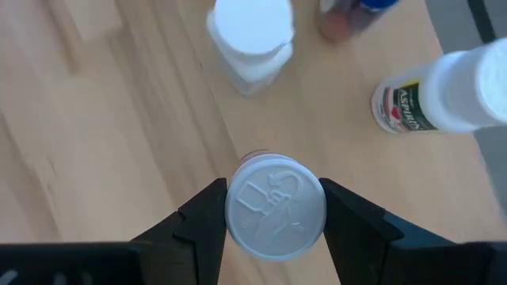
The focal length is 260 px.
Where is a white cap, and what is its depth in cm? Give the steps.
Position in the image: (275, 203)
Edges: (276, 154), (276, 260)
Apparent size = 260 - 154 = 106 px
True size ~ 3.9 cm
Distance from the camera = focal length * true size / apparent size = 260 * 3.9 / 106 = 9.6 cm
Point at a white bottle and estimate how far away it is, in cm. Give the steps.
Position in the image: (446, 98)
Edges: (436, 60), (450, 131)
Apparent size = sqrt((450 - 436)**2 + (131 - 60)**2) = 72 px
True size ~ 4.4 cm
Distance from the camera = focal length * true size / apparent size = 260 * 4.4 / 72 = 15.9 cm
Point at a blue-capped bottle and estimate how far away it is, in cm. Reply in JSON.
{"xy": [347, 16], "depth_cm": 17.3}
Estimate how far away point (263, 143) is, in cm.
21.4
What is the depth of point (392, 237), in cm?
6.1
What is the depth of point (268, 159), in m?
0.095
